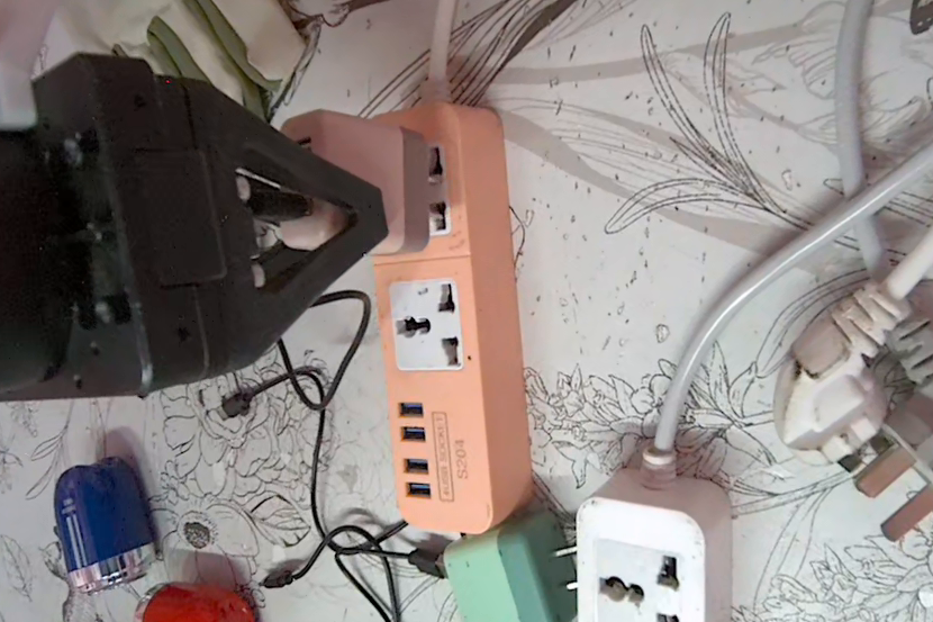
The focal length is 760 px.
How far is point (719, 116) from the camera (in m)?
0.27
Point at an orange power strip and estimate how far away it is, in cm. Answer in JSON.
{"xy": [447, 289], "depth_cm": 29.8}
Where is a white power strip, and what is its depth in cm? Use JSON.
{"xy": [650, 532], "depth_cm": 26.3}
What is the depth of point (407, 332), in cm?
30.9
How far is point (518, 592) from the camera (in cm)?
29.8
